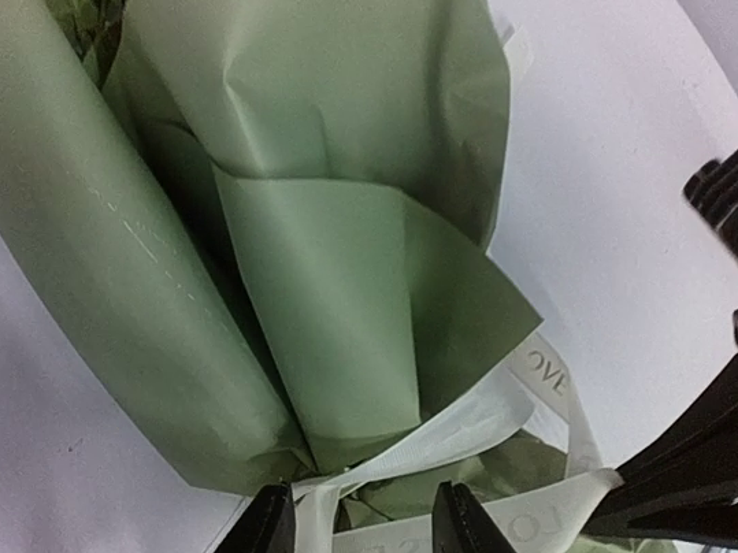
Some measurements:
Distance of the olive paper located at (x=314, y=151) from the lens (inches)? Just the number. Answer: 4.2
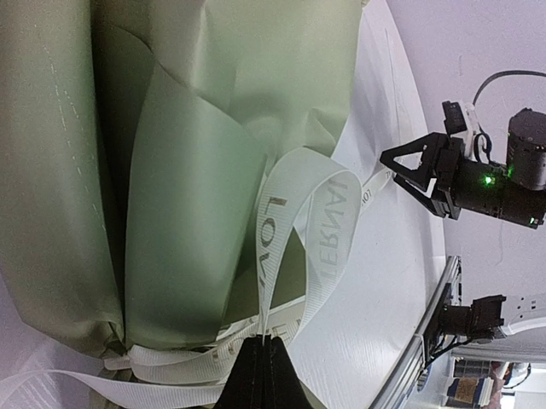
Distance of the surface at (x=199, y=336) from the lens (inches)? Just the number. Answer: 3.7
